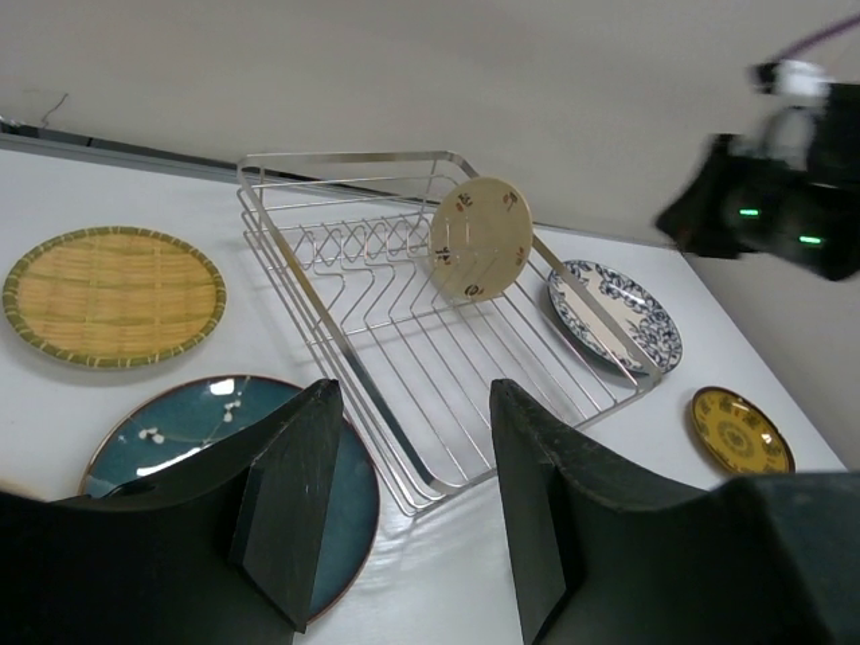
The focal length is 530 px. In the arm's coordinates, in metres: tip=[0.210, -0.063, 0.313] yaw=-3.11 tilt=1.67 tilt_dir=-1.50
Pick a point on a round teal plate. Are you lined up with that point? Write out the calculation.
Round teal plate: at (176, 432)
Spot straight below the gripper: below the picture
Error right in the picture ≈ -0.108 m
Error up in the picture ≈ 0.145 m
Picture right, in the arm's axes = (cos(yaw), sin(yaw)) = (cos(-3.11), sin(-3.11)) = (-1.000, -0.032)
Picture up, in the arm's axes = (-sin(yaw), cos(yaw)) = (0.032, -1.000)
Move = error right · picture right + error up · picture up = -0.108 · (-1.000, -0.032) + 0.145 · (0.032, -1.000) = (0.113, -0.142) m
Goal = tip + move = (0.210, -0.063) + (0.113, -0.142) = (0.323, -0.205) m
Distance to move = √(0.113² + (-0.142)²) = 0.181 m
Lined up (within 0.02 m)? 0.181 ≥ 0.02, so no
